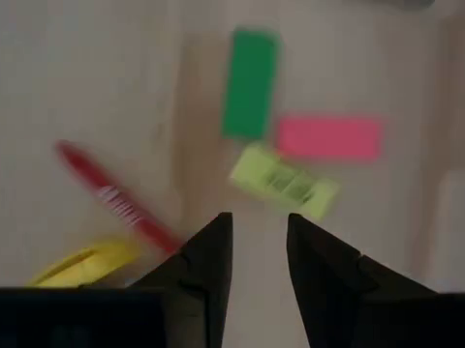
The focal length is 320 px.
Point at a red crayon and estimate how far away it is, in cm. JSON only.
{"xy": [103, 187], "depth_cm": 14.2}
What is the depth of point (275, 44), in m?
0.145
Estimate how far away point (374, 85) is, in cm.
15.6
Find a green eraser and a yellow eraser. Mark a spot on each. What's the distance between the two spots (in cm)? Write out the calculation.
Green eraser: pixel (256, 43), depth ≈ 14.1 cm
Yellow eraser: pixel (279, 183), depth ≈ 15.2 cm
Offset across the image ≈ 6.4 cm
Depth offset = 15.2 - 14.1 = 1.1 cm
Straight-line distance = √(offset across the image² + depth offset²) = √(6.4² + 1.1²) = 6.5 cm
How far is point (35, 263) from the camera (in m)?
0.146
